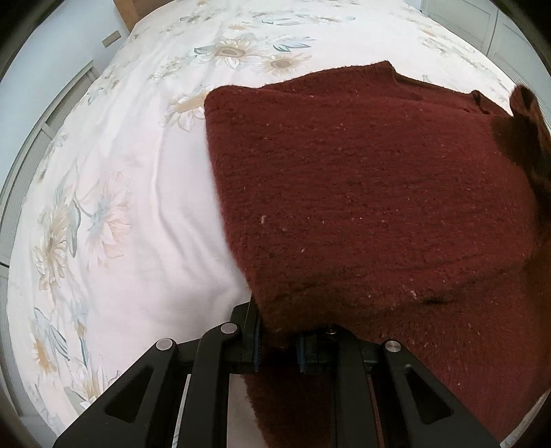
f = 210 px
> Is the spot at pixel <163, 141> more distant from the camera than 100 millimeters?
Yes
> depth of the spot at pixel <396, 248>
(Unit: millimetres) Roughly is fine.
96
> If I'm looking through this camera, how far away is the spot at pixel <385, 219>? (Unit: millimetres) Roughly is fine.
103
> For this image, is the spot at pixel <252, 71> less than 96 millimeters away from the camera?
No
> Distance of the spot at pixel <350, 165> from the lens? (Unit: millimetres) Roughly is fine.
114
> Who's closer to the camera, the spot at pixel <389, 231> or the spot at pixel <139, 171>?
spot at pixel <389, 231>
